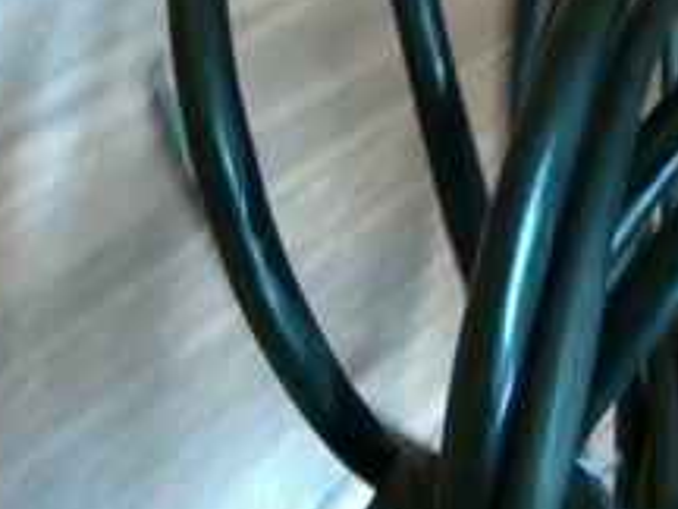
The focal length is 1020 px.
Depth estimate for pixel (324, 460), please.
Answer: ~0.290m
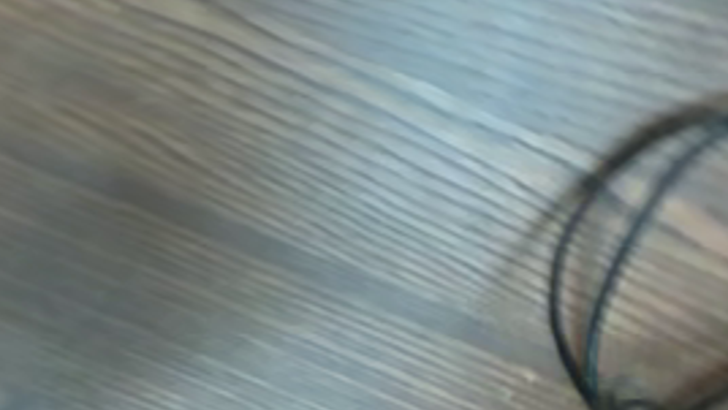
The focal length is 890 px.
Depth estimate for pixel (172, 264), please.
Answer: ~0.320m
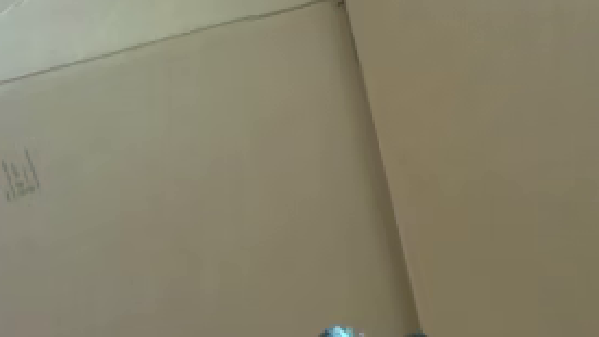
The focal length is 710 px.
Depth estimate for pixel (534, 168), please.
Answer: ~0.767m
